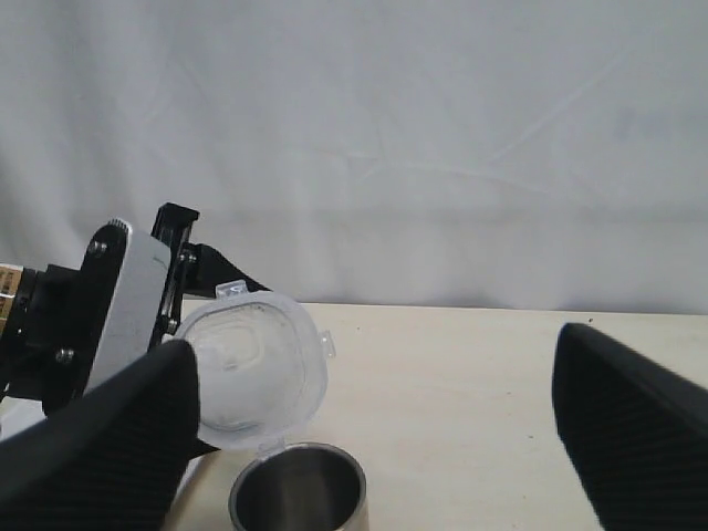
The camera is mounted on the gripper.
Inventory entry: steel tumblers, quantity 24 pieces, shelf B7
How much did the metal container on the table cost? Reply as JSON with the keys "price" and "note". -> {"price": null, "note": "The photo doesn't show what the container cost, so I can't tell."}
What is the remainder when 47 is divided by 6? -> The remainder when 47 is divided by 6 is 5.
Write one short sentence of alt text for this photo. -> A robot gripper holds a clear plastic lid near a metal cup on a pale table.
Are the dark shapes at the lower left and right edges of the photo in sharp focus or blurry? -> Blurry
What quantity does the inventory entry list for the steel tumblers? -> 24 pieces
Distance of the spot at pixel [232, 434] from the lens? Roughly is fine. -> Around 24 centimeters.
